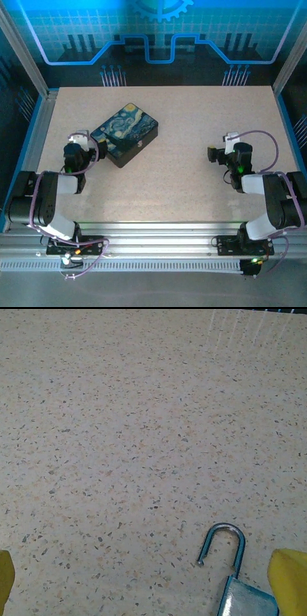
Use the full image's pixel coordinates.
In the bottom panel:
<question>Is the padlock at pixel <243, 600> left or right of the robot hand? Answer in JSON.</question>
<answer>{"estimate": "right"}</answer>
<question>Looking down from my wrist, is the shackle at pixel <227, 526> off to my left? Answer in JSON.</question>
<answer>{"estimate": false}</answer>
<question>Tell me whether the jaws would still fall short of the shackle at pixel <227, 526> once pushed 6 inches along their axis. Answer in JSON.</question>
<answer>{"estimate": false}</answer>
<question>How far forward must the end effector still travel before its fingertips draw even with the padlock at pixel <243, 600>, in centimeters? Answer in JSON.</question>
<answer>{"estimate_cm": 2.8}</answer>
